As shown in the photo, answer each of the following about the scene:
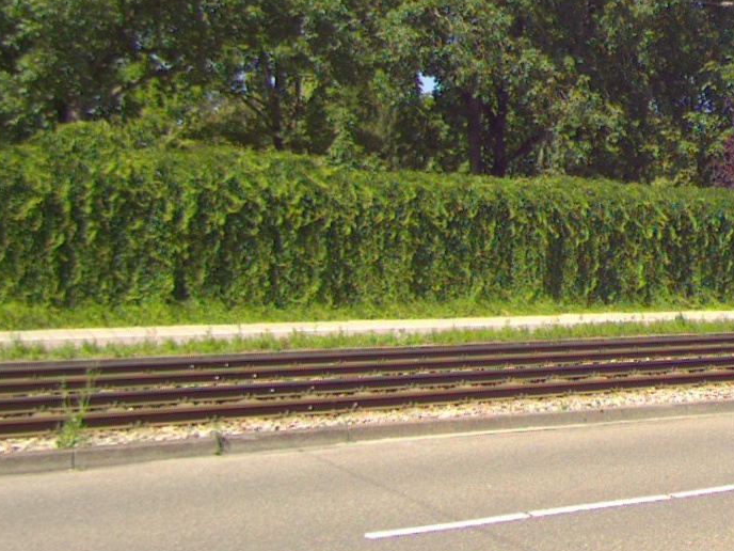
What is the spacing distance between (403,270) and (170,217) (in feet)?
15.1

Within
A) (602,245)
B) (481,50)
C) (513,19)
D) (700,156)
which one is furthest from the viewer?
(513,19)

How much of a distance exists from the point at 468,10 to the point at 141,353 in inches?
801

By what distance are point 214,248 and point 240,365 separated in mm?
7726

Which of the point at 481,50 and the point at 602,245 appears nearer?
the point at 602,245

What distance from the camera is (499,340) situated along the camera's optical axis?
16331 millimetres

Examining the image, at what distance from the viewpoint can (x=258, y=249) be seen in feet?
69.3

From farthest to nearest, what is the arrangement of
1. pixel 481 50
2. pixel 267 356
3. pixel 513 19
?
pixel 513 19, pixel 481 50, pixel 267 356

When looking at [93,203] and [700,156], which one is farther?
[700,156]

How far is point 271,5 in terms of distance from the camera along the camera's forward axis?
28.9 m

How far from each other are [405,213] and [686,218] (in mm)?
7271

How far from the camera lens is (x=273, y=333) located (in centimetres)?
1641

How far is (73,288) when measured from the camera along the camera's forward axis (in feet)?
66.0

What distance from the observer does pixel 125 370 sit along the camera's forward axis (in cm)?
1304

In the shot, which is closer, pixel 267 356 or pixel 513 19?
pixel 267 356

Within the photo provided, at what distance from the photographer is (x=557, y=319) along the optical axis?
1803 centimetres

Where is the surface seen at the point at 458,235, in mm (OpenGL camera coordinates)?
(1959, 811, -22523)

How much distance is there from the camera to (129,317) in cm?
1933

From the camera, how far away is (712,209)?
978 inches

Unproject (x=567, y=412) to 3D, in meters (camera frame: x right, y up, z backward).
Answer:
(1.81, -1.21, -9.48)

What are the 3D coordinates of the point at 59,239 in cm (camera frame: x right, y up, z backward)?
(-518, 62, -2006)

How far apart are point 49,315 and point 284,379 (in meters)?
8.52

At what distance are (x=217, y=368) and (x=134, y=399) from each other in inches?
82.6
